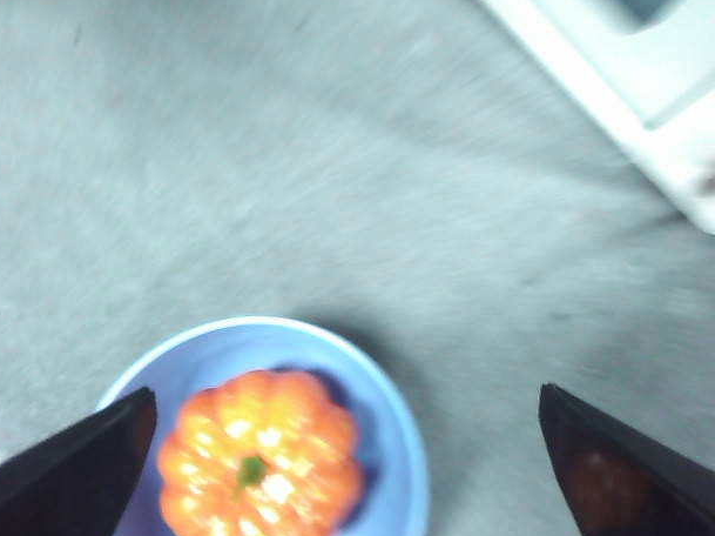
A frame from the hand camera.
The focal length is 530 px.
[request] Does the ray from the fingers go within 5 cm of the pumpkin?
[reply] no
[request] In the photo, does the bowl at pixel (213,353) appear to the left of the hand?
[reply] yes
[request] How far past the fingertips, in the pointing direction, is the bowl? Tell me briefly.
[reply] 9.7 cm from the fingertips.
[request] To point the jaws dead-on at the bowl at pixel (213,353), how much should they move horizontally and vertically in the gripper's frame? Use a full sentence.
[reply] It's 5.9 cm left and 4.2 cm down in the gripper's frame.
